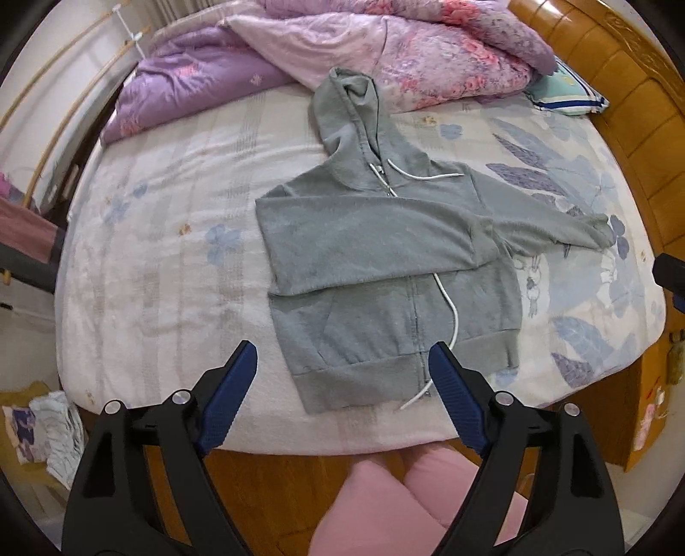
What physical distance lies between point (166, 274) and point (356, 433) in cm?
47.9

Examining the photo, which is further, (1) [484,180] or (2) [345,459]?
(2) [345,459]

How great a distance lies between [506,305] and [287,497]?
1032 millimetres

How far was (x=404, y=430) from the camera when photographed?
379mm

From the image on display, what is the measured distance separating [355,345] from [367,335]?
0.026 m

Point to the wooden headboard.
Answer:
(621, 86)

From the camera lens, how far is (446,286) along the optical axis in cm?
42.7

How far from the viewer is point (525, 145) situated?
521 millimetres

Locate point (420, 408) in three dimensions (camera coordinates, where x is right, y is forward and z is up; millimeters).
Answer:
(126, 385, -217)

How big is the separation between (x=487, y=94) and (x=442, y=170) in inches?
13.45

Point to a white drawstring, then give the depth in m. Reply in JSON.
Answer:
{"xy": [455, 314], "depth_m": 0.412}

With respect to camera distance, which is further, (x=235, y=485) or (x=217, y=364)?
(x=235, y=485)

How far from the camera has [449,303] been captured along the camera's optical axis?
0.417 meters

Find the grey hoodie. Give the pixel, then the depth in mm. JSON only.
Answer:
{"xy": [385, 274], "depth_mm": 434}

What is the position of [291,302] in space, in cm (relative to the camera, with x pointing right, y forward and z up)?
(-8.7, 43.0, -4.2)

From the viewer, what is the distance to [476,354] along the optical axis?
395 mm

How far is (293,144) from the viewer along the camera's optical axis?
53.1 cm

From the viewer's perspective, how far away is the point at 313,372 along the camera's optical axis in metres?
0.395

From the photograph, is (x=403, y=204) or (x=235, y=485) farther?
(x=235, y=485)

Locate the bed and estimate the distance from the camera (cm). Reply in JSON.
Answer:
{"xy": [163, 265], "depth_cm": 46.7}

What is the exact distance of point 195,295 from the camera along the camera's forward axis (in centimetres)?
44.6

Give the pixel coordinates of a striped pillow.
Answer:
(565,94)
